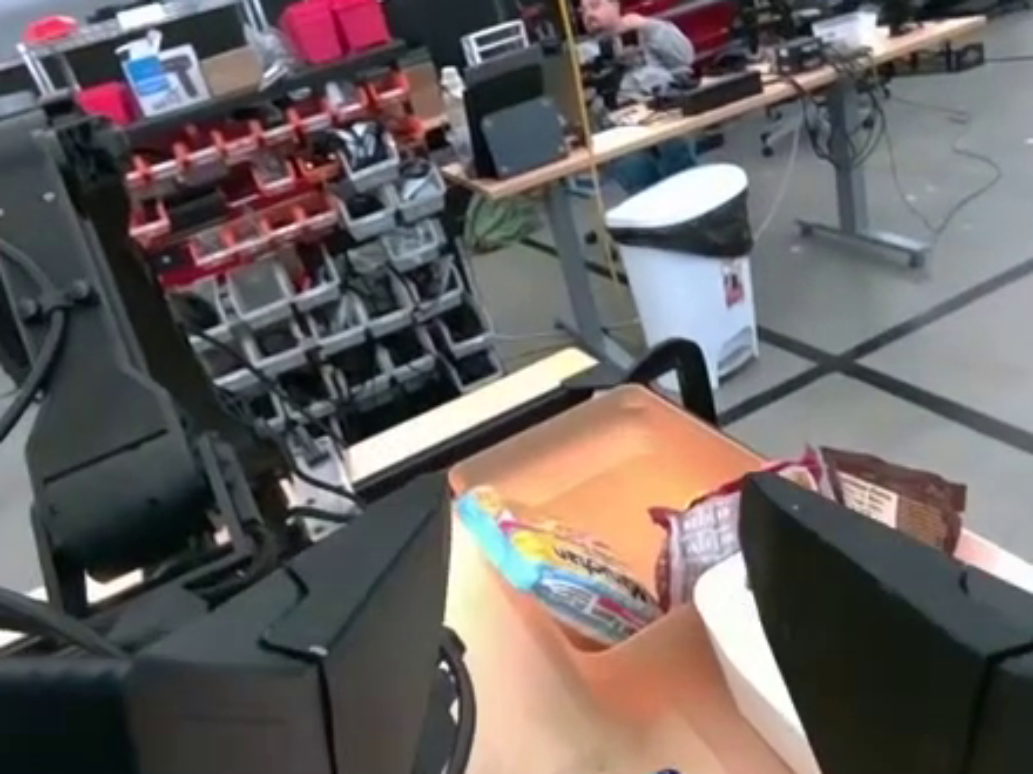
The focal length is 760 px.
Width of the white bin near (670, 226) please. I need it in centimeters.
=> roughly 34.7 centimeters
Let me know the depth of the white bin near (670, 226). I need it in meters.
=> roughly 2.115 meters
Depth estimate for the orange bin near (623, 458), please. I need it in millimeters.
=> roughly 676 millimeters
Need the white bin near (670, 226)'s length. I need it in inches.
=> roughly 24.9 inches
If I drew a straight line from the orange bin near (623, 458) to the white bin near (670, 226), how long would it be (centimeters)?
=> roughly 155.4 centimeters
